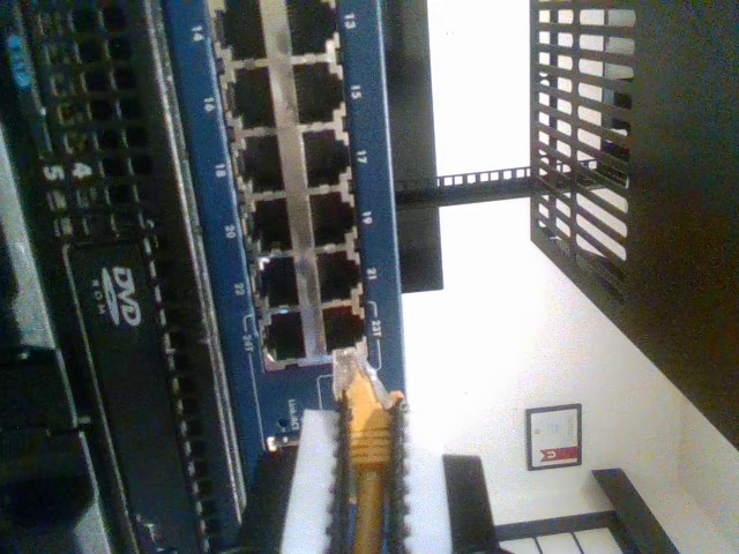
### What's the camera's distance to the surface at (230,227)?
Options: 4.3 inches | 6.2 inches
6.2 inches

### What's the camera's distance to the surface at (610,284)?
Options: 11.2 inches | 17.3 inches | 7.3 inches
17.3 inches

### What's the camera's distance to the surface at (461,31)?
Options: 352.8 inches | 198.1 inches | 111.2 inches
111.2 inches

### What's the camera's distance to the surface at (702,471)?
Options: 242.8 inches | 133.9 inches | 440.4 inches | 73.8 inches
133.9 inches

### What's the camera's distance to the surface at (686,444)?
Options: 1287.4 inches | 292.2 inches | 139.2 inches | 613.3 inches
139.2 inches

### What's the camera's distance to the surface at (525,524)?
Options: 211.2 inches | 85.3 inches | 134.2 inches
134.2 inches

